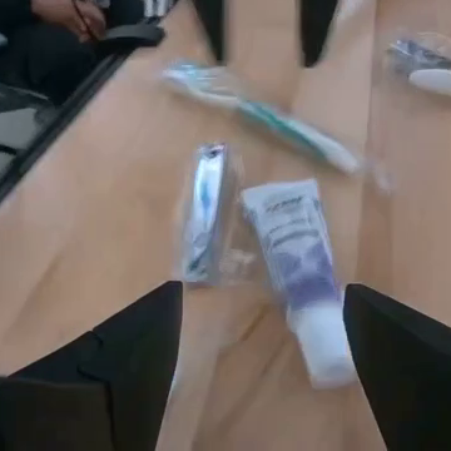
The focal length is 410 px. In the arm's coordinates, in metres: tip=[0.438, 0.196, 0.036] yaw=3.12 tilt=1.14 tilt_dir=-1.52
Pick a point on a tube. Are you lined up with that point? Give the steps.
Tube: at (296, 261)
Spot straight below the gripper: (282, 374)
Error right in the picture: about 0.009 m
Error up in the picture: about 0.033 m
Picture right, in the arm's axes = (cos(yaw), sin(yaw)) = (cos(3.12), sin(3.12)) = (-1.000, 0.022)
Picture up, in the arm's axes = (-sin(yaw), cos(yaw)) = (-0.022, -1.000)
Move = error right * picture right + error up * picture up = 0.009 * (-1.000, 0.022) + 0.033 * (-0.022, -1.000) = (-0.010, -0.033) m
New position = tip + move = (0.438, 0.196) + (-0.010, -0.033) = (0.428, 0.163) m
Length of the move = sqrt((-0.010)^2 + (-0.033)^2) = 0.034 m
Lined up (within 0.02 m)? 0.034 >= 0.02, so no
